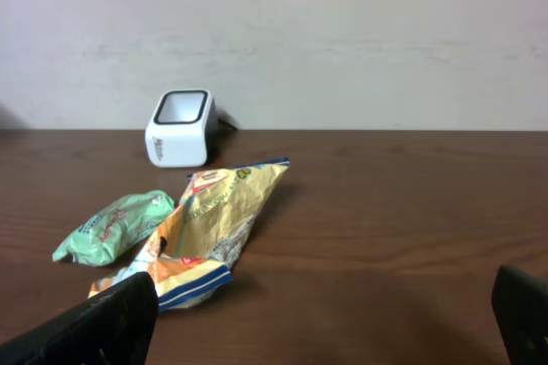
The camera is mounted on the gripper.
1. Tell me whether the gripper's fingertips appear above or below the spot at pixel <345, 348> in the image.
In the image, the gripper's fingertips are above the spot at pixel <345, 348>.
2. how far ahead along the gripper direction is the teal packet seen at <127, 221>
Something like 22.0 cm.
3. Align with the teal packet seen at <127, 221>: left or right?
Easy: left.
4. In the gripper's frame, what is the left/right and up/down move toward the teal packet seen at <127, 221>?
It's 20.2 cm to the left and 10.9 cm down.
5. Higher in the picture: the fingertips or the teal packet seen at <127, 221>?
The teal packet seen at <127, 221> is higher in the picture.
